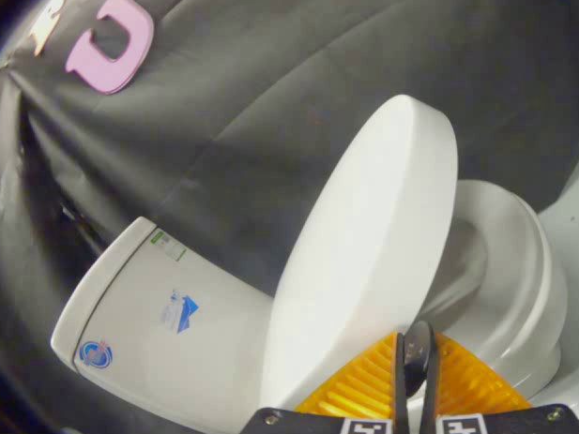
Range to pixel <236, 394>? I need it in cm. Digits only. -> 37.3
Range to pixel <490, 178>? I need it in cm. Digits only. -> 60.4
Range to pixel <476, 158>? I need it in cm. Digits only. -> 58.3
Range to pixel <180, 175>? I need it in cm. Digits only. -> 77.2
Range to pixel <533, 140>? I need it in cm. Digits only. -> 51.7
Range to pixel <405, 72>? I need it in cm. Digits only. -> 51.1
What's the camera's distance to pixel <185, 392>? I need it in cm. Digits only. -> 34.5
